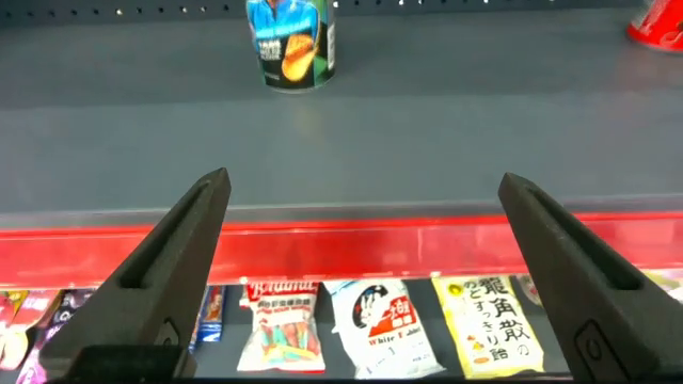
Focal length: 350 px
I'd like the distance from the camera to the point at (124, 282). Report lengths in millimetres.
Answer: 79 mm
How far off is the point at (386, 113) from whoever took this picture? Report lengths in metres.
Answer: 0.225 m
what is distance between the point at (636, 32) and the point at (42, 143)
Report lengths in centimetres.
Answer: 47.8 cm
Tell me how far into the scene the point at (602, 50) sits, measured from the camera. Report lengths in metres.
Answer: 0.294 m
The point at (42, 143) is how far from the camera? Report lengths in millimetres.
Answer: 223 mm
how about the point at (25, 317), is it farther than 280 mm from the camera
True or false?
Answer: True
